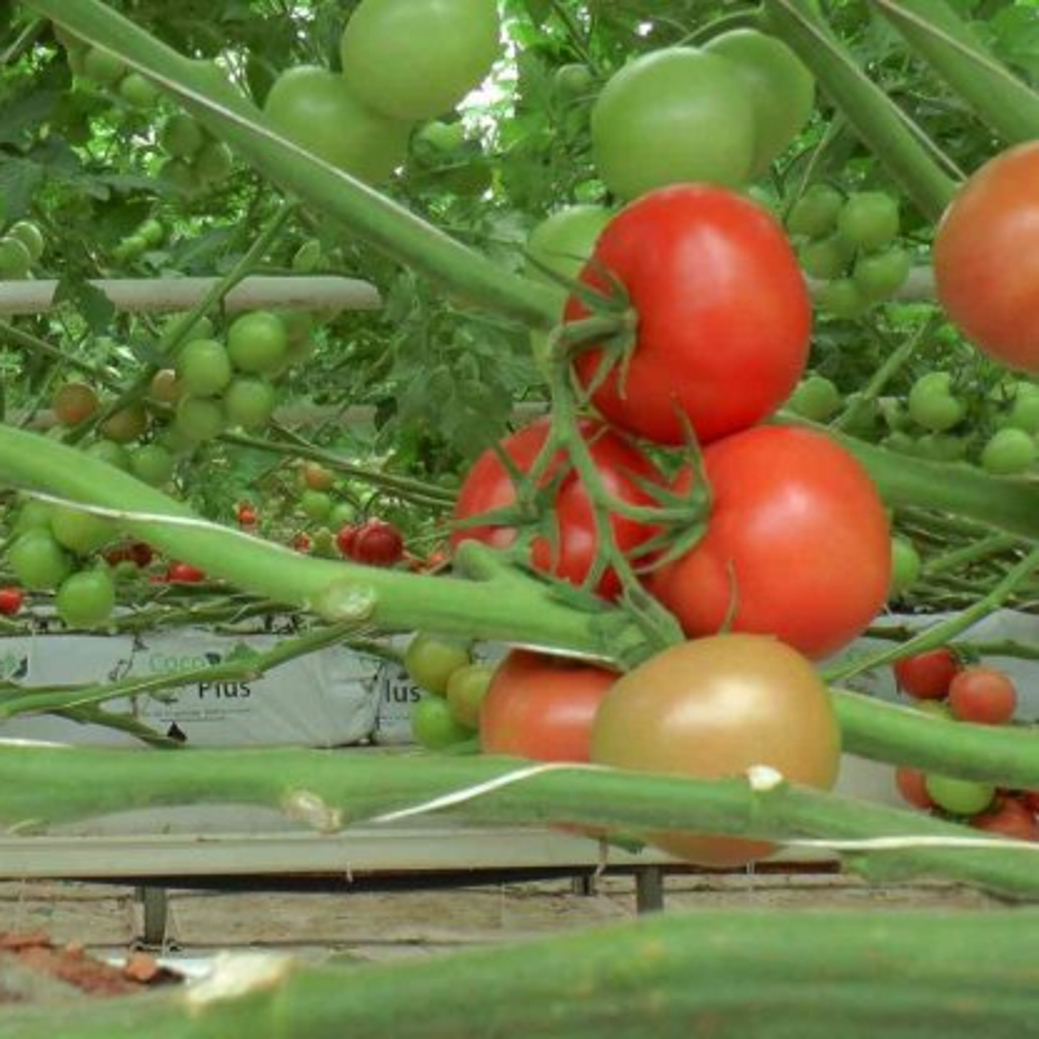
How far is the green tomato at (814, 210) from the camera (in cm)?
240.6
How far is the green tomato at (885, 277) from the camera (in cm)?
249.0
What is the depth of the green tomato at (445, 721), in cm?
257.2
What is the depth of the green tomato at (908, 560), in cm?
247.4
